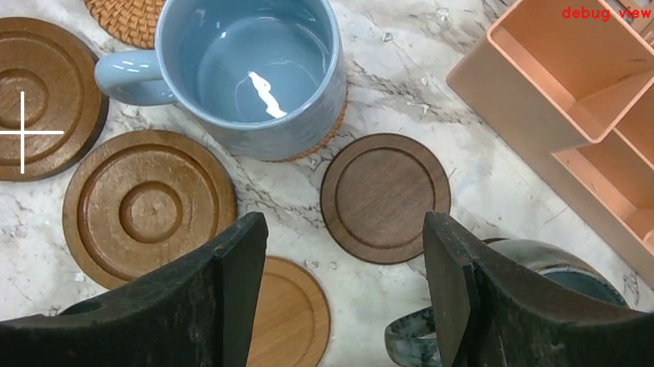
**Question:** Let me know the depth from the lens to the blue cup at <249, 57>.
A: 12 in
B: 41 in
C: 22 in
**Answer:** A

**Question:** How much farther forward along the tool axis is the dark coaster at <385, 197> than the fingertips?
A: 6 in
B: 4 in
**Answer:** B

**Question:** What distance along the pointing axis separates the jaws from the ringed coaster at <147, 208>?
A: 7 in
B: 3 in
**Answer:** B

